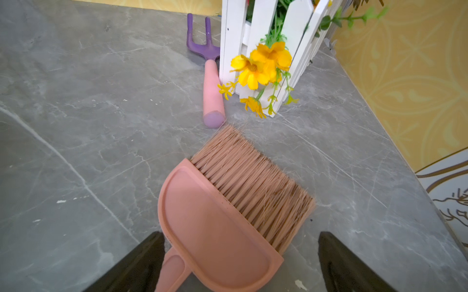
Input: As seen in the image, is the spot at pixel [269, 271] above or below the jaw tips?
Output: Below.
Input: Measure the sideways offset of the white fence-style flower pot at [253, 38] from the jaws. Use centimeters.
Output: 1.6 cm to the right.
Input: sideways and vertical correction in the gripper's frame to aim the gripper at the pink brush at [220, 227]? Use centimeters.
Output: 1.4 cm to the left, 3.5 cm down.
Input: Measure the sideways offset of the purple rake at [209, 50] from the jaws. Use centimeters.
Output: 4.5 cm to the left.
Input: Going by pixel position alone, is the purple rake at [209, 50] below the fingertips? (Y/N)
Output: N.
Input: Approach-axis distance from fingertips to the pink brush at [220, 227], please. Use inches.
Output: Roughly 1.4 in.
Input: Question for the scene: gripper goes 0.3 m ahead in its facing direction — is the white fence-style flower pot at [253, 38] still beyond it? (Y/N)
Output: N
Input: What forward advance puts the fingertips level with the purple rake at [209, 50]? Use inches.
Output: Approximately 9.5 in.
